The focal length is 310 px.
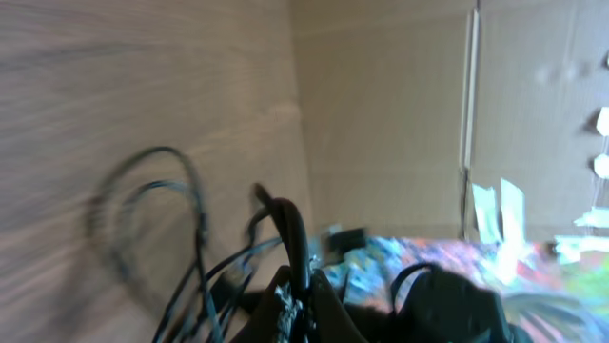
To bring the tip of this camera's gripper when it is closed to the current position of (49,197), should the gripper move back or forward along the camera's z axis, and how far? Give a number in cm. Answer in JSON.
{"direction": "forward", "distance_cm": 12.8}

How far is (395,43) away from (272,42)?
12.14 inches

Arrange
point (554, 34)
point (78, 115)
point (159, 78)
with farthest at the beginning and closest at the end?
point (554, 34) → point (159, 78) → point (78, 115)

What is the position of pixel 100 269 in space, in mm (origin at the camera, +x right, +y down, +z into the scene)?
(-176, 83, 262)

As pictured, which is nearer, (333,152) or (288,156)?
(288,156)

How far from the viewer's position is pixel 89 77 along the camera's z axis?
0.844ft

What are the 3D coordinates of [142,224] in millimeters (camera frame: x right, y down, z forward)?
(-164, 52, 309)

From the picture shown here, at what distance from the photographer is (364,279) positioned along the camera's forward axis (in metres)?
1.03

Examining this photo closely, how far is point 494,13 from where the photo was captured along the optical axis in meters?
0.69

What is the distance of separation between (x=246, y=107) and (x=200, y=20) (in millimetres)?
161

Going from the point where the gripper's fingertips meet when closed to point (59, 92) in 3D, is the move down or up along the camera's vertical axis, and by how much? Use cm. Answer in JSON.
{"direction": "up", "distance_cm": 9.4}

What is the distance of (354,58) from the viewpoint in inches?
31.23

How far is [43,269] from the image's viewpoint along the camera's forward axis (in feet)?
0.72

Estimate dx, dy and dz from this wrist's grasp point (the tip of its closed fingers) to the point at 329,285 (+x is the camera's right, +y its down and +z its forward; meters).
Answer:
(0.007, -0.005, -0.017)

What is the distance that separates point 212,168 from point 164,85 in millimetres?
130

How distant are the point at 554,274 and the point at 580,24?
26.04 inches

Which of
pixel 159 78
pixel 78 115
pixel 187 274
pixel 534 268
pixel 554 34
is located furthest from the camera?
pixel 534 268

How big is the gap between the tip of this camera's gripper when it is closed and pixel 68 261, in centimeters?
23.4

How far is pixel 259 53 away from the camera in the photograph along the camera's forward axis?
59.5cm

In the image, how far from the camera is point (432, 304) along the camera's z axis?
0.22 m

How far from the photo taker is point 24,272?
0.21 metres

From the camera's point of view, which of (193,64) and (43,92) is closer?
(43,92)

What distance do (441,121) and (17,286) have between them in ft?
2.72

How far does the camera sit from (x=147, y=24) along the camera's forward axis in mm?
321

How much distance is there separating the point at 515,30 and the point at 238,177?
698 millimetres

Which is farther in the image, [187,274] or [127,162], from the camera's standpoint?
[187,274]

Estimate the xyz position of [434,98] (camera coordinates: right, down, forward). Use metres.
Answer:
(0.326, -0.186, 0.781)
